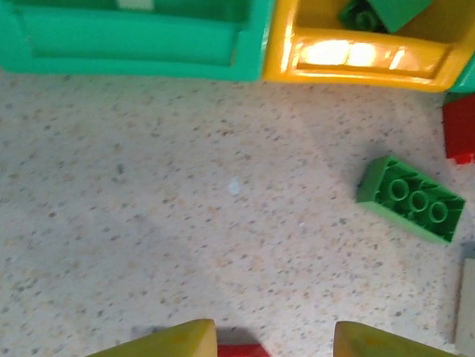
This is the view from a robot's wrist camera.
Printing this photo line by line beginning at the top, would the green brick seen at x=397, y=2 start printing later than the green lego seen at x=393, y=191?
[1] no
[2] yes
1
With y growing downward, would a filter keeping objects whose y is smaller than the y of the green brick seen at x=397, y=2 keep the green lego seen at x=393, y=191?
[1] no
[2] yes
1
